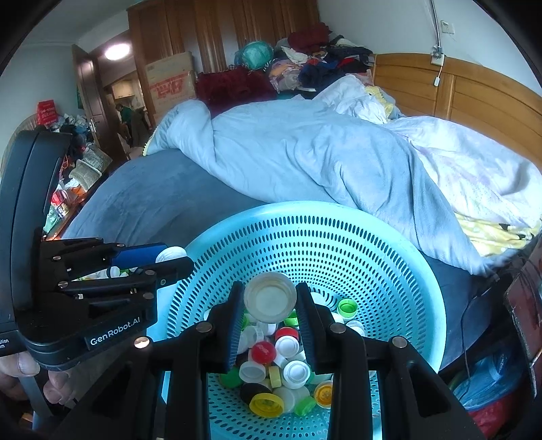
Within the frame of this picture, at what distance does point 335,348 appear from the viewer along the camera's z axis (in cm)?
6.9

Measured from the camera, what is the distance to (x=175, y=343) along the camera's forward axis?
0.069m

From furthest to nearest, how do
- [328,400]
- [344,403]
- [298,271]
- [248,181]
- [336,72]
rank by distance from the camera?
[336,72], [248,181], [298,271], [328,400], [344,403]

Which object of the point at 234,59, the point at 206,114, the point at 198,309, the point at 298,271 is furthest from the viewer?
the point at 234,59

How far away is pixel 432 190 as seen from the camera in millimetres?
338

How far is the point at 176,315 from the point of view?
0.803 ft

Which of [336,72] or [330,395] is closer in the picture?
[330,395]

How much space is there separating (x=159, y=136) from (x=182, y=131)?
0.447m

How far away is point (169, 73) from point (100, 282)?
1922 millimetres

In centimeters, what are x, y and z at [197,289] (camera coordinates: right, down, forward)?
(-10.6, 8.4, 29.8)

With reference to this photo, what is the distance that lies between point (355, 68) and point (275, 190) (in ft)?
4.402

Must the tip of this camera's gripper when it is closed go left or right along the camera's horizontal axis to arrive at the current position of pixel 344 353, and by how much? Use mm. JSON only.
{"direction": "right", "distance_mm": 26}

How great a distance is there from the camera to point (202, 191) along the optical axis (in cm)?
66.5

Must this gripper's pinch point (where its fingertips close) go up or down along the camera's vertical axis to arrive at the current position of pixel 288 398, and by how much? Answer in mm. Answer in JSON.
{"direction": "down", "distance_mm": 161}

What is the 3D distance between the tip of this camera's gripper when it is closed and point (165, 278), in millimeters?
75

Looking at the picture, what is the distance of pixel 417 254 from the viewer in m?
0.223

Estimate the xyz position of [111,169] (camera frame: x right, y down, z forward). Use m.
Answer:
(-1.706, -0.713, 1.742)

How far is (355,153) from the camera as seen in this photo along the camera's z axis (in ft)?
1.542

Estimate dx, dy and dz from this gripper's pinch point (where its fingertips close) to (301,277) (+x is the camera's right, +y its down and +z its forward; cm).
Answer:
(6.2, 4.1, 23.4)

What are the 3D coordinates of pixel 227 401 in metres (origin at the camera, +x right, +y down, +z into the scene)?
(-0.049, 0.207, 0.193)

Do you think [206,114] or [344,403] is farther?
[206,114]

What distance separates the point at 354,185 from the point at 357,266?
0.192 meters

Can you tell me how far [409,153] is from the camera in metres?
0.423

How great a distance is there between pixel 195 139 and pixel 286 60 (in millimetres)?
1292

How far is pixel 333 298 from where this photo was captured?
0.321m

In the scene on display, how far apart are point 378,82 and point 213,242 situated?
1.563 metres

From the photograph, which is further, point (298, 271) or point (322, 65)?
point (322, 65)
